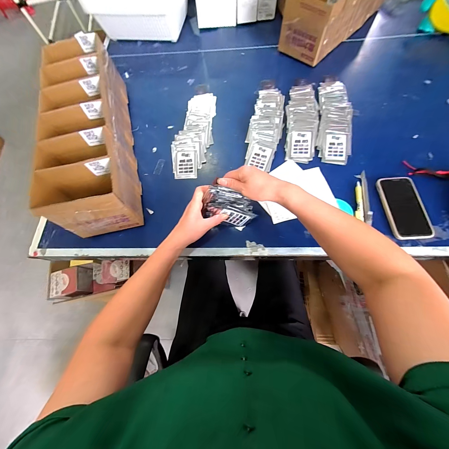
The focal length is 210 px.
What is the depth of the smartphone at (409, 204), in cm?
46.7
